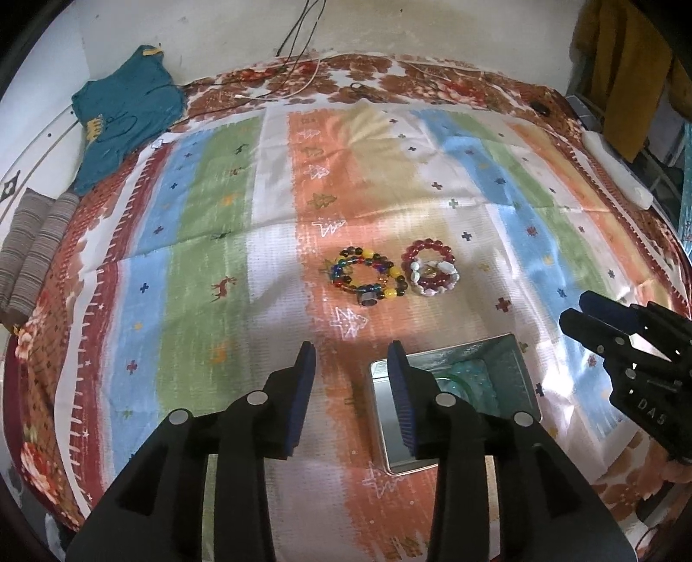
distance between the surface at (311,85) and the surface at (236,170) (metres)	0.444
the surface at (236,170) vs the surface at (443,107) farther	surface at (443,107)
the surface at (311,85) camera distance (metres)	0.618
